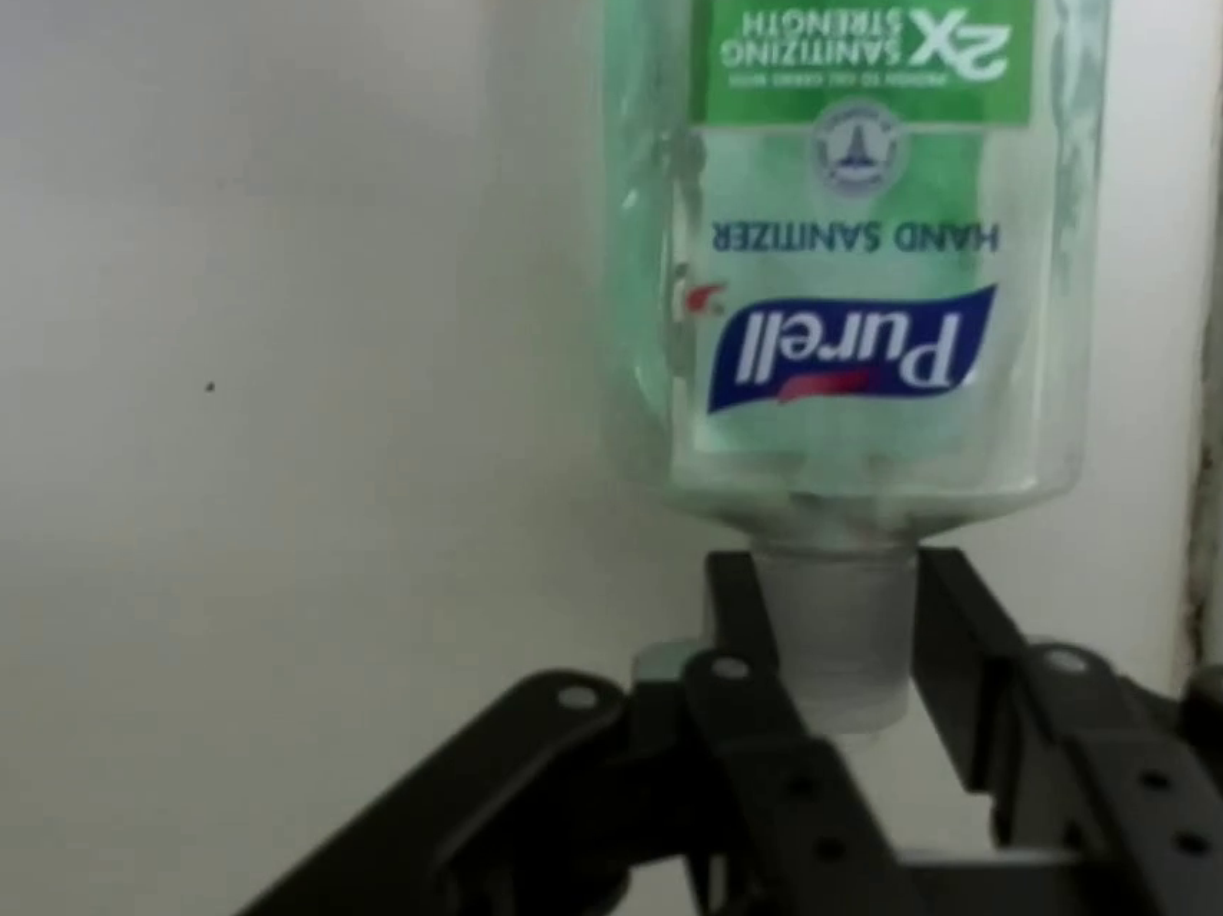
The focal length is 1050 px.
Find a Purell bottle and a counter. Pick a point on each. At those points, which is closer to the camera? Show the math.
Purell bottle: pixel (855, 263), depth: about 13.5 cm
Counter: pixel (151, 480), depth: about 19.9 cm
Depths: 13.5 < 19.9
Closer: Purell bottle
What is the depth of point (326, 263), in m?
0.192
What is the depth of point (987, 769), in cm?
13.9
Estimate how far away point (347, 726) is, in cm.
20.3
